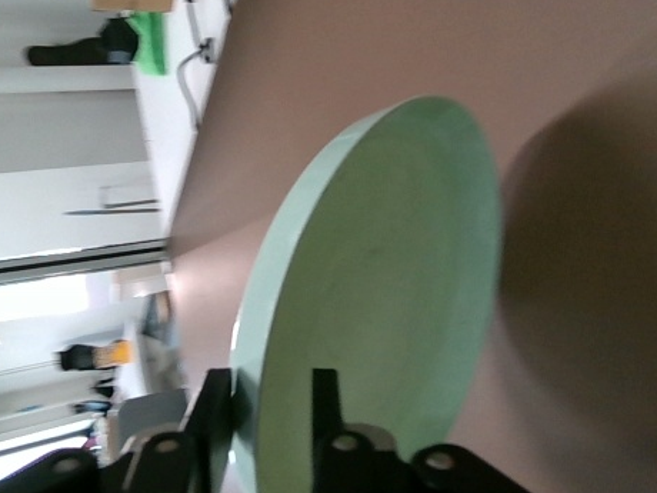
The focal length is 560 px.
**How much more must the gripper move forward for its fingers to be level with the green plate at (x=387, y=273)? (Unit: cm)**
~5.5 centimetres

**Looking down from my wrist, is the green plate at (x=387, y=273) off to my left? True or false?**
false

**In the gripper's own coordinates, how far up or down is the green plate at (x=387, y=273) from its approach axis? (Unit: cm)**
up: 2.6 centimetres

